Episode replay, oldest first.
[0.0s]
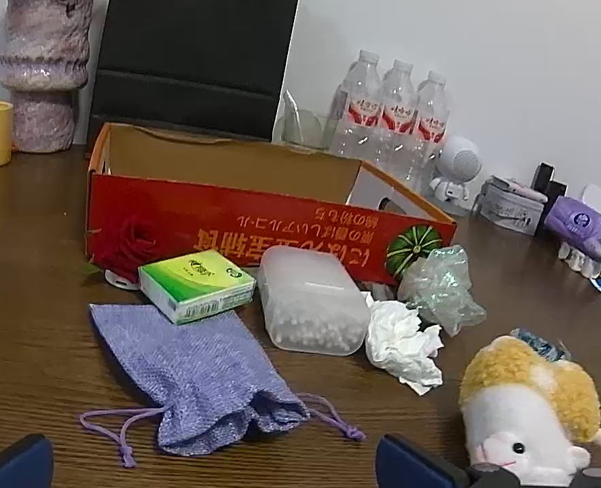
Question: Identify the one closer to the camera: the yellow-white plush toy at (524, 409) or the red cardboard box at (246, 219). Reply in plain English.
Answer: For the yellow-white plush toy at (524, 409) versus the red cardboard box at (246, 219), closer to the camera is the yellow-white plush toy.

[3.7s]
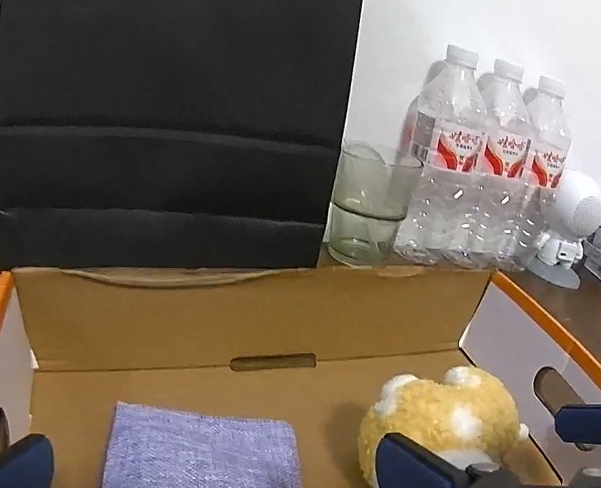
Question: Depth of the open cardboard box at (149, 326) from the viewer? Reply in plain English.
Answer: Along the camera's viewing axis, the open cardboard box at (149, 326) is 28.4 centimeters out.

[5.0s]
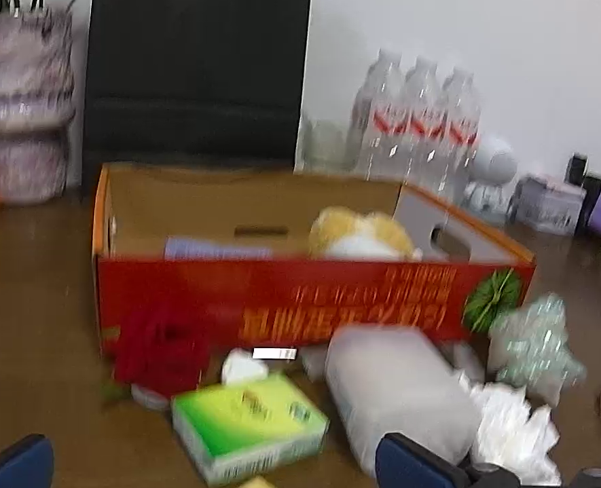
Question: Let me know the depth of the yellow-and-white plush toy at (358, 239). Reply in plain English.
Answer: The yellow-and-white plush toy at (358, 239) is at a depth of 41.6 centimeters.

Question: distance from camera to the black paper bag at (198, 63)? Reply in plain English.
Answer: The z-distance from the camera to the black paper bag at (198, 63) is 55.6 centimeters.

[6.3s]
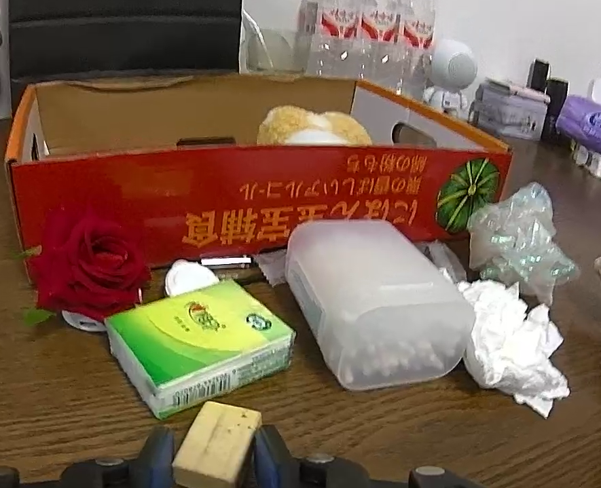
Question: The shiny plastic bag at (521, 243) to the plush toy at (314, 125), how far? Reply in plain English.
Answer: The plush toy at (314, 125) lies at a distance from the shiny plastic bag at (521, 243) of about 17.7 centimeters.

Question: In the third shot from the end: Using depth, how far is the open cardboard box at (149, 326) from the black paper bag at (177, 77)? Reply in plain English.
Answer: Straight-line distance, the open cardboard box at (149, 326) to the black paper bag at (177, 77): 17.3 centimeters.

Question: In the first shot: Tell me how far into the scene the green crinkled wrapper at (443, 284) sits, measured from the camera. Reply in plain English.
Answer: The green crinkled wrapper at (443, 284) sits 39.6 centimeters from the camera.

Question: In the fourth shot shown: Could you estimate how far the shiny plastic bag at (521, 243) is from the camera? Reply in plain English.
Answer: The picture puts the shiny plastic bag at (521, 243) at a depth of 28.4 centimeters.

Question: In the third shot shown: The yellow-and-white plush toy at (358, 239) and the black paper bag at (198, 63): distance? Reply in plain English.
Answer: The estimated distance from the black paper bag at (198, 63) to the yellow-and-white plush toy at (358, 239) is 29.6 centimeters.

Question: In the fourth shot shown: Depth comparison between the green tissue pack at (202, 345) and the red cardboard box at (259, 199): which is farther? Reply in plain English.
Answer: Of the green tissue pack at (202, 345) and the red cardboard box at (259, 199), the more distant from the viewpoint is the red cardboard box.

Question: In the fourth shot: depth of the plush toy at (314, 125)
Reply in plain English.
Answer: Along the camera's viewing axis, the plush toy at (314, 125) is 38.1 centimeters out.

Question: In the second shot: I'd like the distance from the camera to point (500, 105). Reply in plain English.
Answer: The camera sees point (500, 105) at a depth of 48.7 centimeters.

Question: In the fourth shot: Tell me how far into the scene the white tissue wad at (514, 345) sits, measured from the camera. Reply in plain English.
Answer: The scene depth at the white tissue wad at (514, 345) is 22.0 centimeters.

